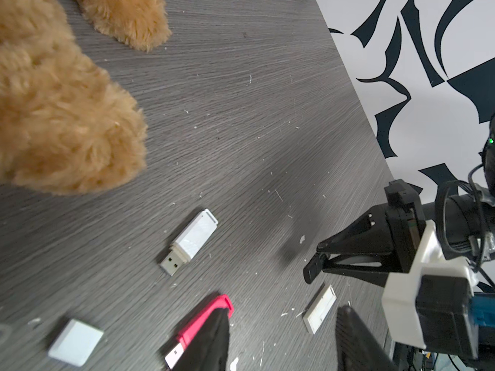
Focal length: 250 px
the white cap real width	0.02 meters.
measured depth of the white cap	0.13 meters.
